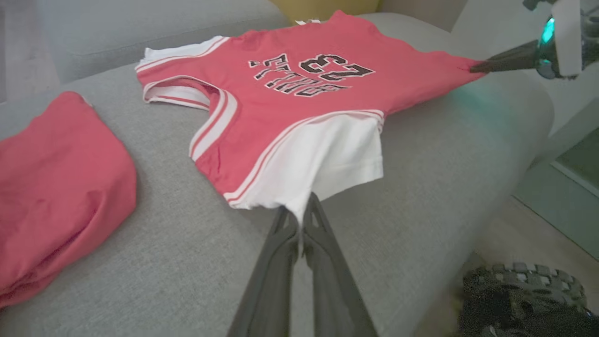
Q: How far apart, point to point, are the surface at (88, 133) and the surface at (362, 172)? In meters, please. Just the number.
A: 0.265
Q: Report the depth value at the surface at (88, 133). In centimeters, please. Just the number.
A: 22.0
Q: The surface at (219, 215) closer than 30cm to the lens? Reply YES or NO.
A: YES
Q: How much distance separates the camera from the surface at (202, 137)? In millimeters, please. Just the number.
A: 224
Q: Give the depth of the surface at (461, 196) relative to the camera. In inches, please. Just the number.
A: 10.5
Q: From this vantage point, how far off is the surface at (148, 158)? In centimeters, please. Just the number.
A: 22.1
